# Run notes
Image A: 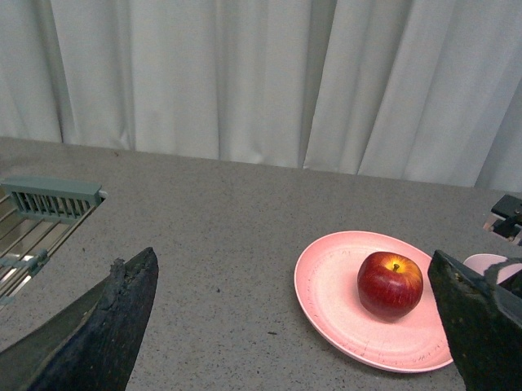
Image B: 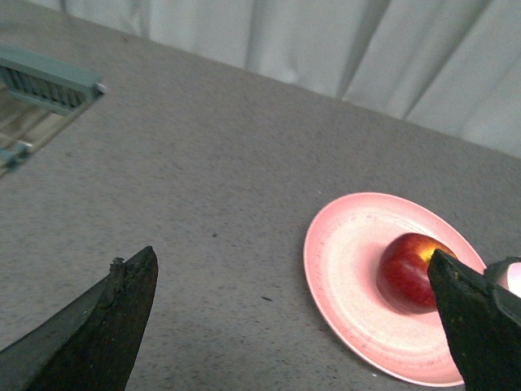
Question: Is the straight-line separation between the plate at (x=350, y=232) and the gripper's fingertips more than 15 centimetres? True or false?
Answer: true

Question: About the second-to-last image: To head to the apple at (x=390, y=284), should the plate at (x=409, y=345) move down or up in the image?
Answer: up

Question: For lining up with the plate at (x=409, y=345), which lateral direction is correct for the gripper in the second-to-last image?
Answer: right

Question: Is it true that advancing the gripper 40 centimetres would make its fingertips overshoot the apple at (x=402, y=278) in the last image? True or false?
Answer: true

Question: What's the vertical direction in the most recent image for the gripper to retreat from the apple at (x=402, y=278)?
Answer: up

